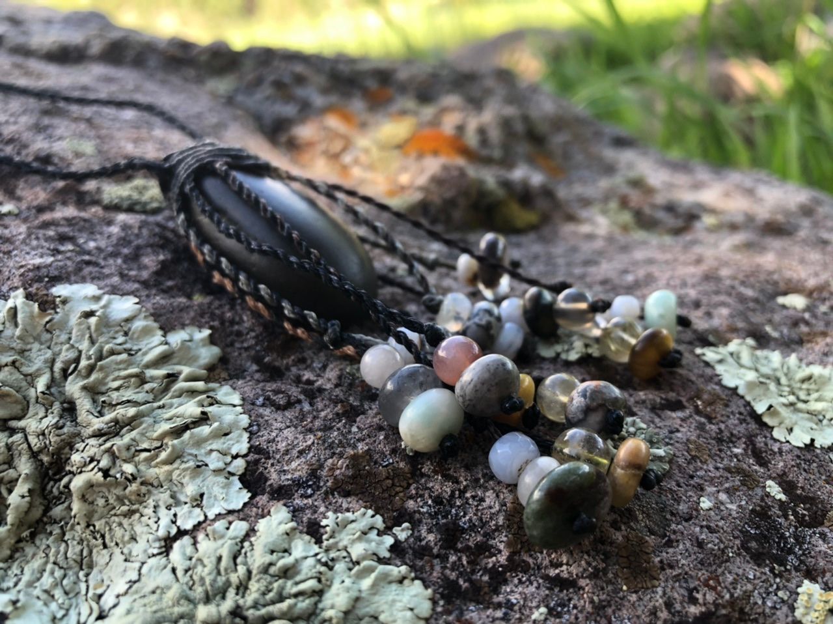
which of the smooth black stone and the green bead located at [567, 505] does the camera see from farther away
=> the smooth black stone
